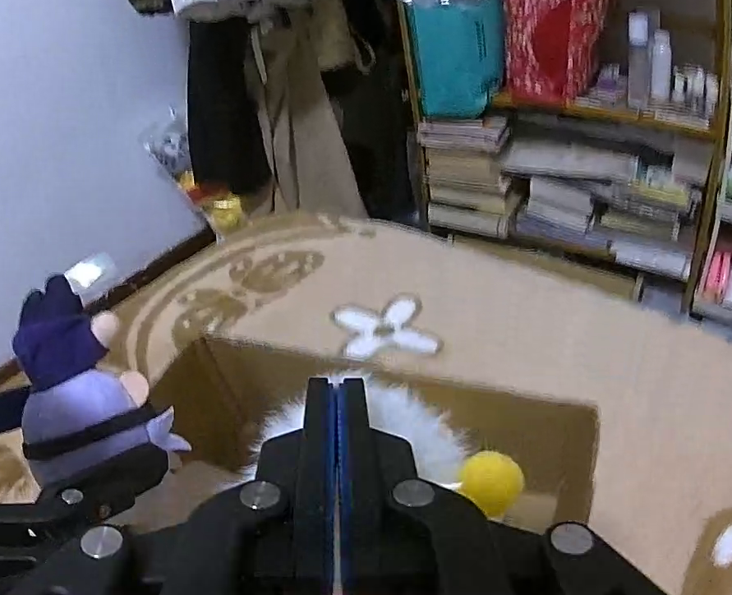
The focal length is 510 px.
How far away does pixel column 236, row 37 sit from the point where this was shot?
1. 97.1 cm 2. 150.1 cm
Answer: 1. 97.1 cm
What's the distance from my viewpoint to pixel column 30, row 230?
1. 102.9 cm 2. 49.8 cm 3. 212.6 cm 4. 24.1 cm
Answer: 1. 102.9 cm
Measure pixel column 329, row 54 to pixel column 331, row 2, straight line.
1. 12.4 cm 2. 7.9 cm
Answer: 1. 12.4 cm
